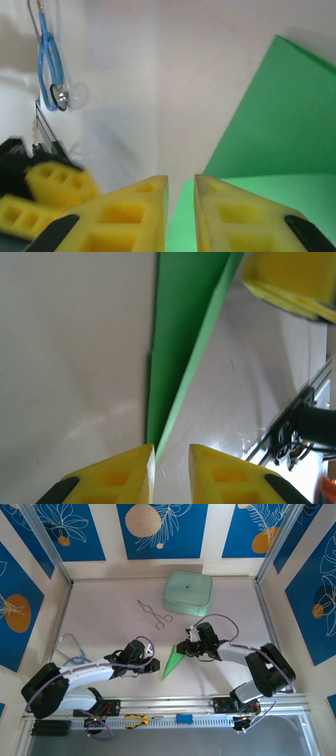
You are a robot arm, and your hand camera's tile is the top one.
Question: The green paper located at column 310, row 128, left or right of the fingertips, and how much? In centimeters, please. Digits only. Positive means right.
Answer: 5.4

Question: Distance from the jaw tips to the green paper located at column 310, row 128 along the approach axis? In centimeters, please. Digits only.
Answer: 2.1

